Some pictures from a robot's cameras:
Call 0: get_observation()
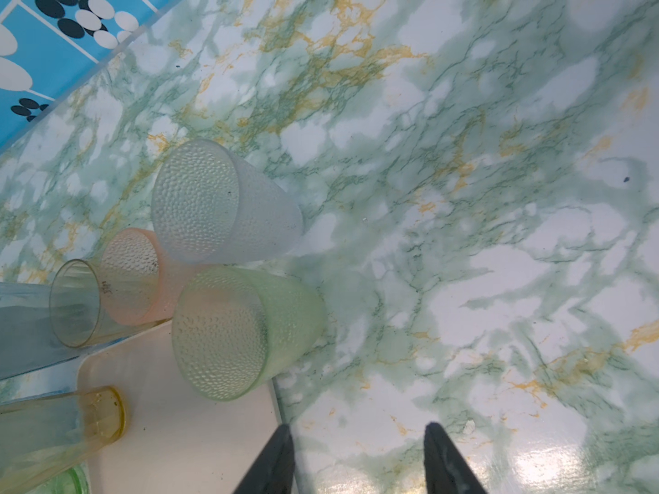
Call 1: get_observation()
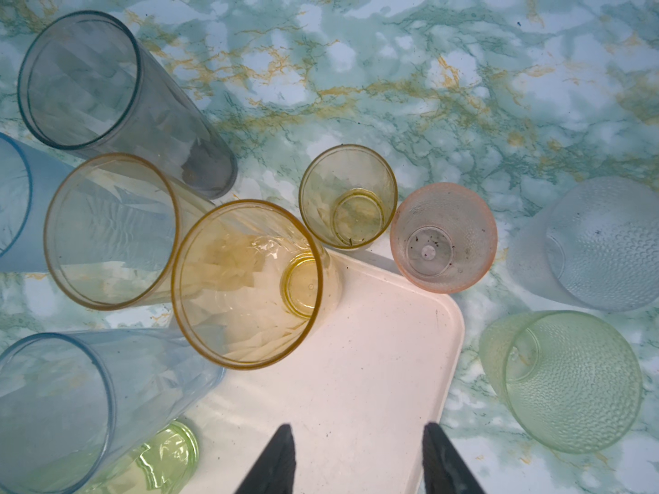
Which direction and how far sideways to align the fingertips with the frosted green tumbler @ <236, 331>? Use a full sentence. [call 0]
Seen from the wrist camera, the frosted green tumbler @ <236, 331> is offset from the fingertips by 2.8in left.
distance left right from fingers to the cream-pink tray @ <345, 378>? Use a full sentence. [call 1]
The left/right displacement of the cream-pink tray @ <345, 378> relative to the tool tip is 0.3in left.
